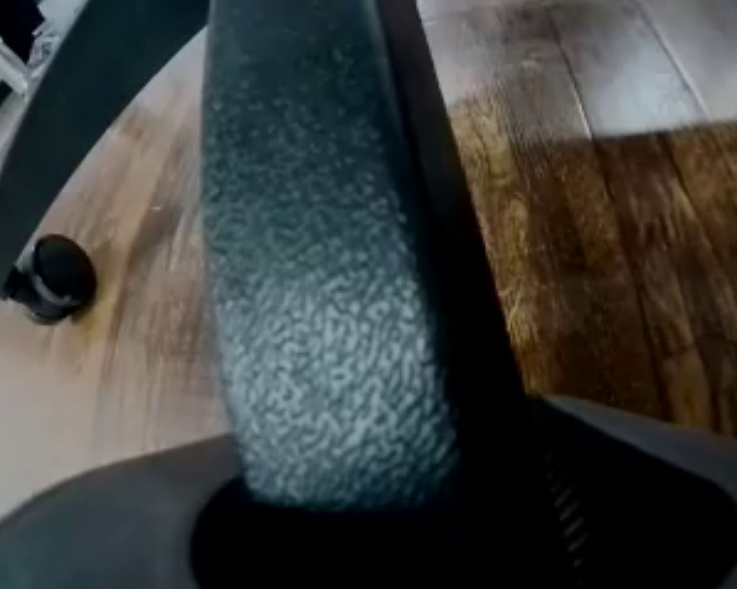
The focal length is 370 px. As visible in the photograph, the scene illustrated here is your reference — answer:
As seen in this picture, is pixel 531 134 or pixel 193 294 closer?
pixel 531 134

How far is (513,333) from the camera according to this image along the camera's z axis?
0.15 meters

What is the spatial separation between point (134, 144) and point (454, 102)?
1.124 feet

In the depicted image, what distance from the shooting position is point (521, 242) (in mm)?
155

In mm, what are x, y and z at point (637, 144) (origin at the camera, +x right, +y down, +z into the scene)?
(130, -71, 140)

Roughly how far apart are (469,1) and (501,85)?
0.11m

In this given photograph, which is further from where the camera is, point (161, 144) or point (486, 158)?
point (161, 144)

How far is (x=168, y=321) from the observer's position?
23.9cm

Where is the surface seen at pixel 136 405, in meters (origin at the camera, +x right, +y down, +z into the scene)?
(-0.149, 0.074, 0.232)

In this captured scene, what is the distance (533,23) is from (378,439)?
260 millimetres

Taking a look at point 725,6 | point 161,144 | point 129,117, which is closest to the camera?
point 725,6

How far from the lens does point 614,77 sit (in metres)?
0.15

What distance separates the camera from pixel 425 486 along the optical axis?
0.08m

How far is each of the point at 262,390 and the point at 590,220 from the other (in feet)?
0.47

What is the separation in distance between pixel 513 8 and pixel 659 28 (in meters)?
0.10

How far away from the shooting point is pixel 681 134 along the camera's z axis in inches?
5.11

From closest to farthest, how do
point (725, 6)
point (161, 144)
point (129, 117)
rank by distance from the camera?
point (725, 6) < point (161, 144) < point (129, 117)

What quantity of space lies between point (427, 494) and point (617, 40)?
25.3 cm

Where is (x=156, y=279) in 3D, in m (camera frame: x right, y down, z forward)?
(-0.150, -0.006, 0.258)

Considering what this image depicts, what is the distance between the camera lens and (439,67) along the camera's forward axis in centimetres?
20.9

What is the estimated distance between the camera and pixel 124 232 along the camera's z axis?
0.30m

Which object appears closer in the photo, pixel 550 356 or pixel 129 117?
pixel 550 356

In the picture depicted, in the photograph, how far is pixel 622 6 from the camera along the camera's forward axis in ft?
0.53
